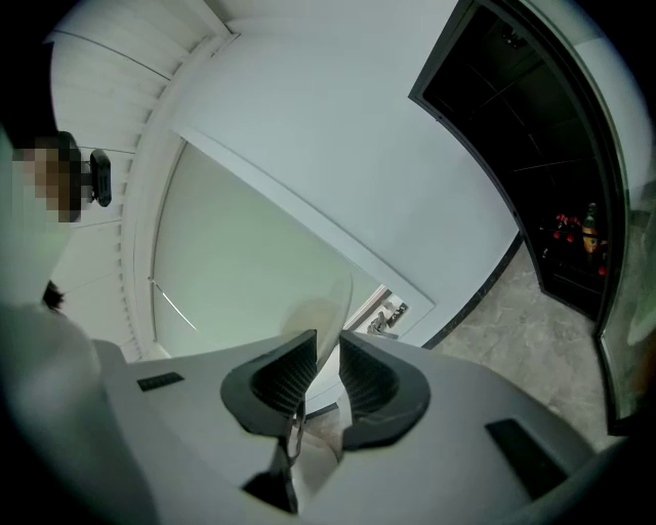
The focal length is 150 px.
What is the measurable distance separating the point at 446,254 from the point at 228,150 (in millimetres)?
1315

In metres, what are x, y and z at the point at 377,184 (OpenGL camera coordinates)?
(0.224, 0.337, -0.642)

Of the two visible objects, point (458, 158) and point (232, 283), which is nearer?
point (458, 158)

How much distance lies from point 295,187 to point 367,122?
0.463m

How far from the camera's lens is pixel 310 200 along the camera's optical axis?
0.703 meters

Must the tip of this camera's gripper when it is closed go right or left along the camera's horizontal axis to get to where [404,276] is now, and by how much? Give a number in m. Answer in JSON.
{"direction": "right", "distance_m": 0.388}

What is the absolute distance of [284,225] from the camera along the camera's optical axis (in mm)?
869

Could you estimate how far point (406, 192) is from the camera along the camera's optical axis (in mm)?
632

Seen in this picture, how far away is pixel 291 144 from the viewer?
644mm

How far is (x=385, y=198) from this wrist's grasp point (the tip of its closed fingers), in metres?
0.691

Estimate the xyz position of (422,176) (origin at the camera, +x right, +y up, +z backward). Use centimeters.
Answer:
(43.7, 37.7, -60.1)

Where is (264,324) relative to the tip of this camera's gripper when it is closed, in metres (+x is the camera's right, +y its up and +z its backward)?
(-0.469, -0.445, -0.963)

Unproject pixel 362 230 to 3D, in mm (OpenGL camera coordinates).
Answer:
(159, 132, -703)

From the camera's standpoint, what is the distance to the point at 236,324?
1.130 metres

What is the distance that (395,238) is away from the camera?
0.690 metres

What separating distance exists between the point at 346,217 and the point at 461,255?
0.630 m

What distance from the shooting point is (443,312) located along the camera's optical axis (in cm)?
73.9

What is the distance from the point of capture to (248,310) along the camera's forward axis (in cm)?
106.3

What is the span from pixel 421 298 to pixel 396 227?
16.06 inches

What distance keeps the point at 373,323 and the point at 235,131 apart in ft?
4.631

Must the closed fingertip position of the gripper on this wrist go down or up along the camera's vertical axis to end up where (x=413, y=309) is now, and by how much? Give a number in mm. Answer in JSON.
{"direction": "down", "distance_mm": 222}

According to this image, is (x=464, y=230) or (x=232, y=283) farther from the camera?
(x=232, y=283)

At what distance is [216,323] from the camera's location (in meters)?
1.184

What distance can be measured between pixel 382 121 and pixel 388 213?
448mm
